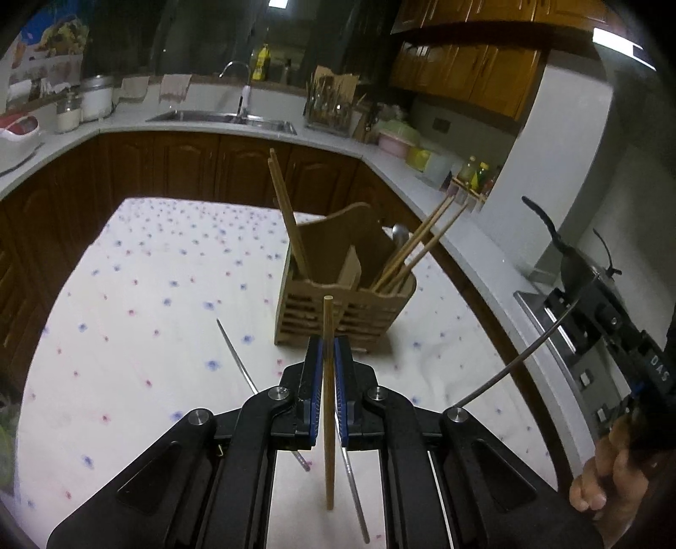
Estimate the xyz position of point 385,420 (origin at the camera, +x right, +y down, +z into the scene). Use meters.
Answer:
(0.018, 0.044, 0.070)

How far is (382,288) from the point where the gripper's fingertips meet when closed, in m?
0.203

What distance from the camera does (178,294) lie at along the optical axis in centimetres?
33.6

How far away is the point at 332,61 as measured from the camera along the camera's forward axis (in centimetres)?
135.3

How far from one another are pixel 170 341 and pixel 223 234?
0.254 meters

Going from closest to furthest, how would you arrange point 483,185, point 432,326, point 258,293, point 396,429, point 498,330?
point 396,429
point 258,293
point 432,326
point 498,330
point 483,185

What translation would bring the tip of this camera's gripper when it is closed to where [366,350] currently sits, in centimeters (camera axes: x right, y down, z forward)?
(5.9, 6.9, 23.1)

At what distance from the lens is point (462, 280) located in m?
0.603

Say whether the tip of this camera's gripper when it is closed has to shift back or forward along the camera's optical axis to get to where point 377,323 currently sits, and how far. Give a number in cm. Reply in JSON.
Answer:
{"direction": "forward", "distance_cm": 19.0}

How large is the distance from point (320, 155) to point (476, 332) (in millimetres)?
1085

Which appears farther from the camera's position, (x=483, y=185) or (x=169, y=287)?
(x=483, y=185)

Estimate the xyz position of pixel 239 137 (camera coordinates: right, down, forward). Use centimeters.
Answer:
(-40.3, -65.8, 105.2)

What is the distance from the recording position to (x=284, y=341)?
33.5cm

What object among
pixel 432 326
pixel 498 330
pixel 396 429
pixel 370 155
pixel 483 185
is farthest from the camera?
pixel 370 155

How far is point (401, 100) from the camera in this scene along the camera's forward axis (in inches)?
63.68

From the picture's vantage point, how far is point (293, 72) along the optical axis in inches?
52.70

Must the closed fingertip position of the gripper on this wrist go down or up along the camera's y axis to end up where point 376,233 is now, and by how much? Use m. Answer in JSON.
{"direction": "up", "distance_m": 0.087}

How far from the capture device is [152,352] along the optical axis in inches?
10.13

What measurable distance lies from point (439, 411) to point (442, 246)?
0.492m

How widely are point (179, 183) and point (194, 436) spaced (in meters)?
1.378

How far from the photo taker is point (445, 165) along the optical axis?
1.057m

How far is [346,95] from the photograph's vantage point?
1.308 metres

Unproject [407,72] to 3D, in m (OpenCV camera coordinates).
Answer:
(0.530, -1.318, 1.233)

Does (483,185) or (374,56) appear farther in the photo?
(374,56)

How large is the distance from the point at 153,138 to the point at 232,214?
905 millimetres

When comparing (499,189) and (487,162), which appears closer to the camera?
(499,189)

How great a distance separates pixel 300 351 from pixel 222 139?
3.674ft
